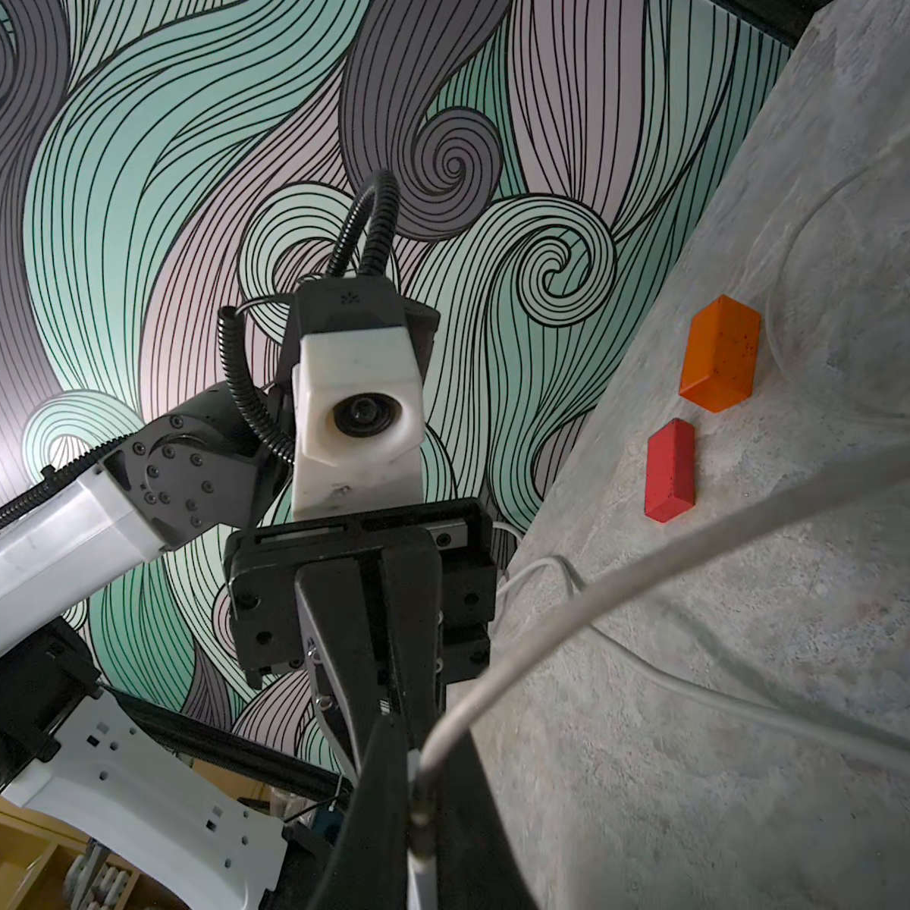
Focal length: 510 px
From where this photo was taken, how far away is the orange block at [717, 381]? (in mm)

It's roughly 299 millimeters from the lens.

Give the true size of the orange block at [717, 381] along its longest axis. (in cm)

Best guess, 6.7 centimeters.

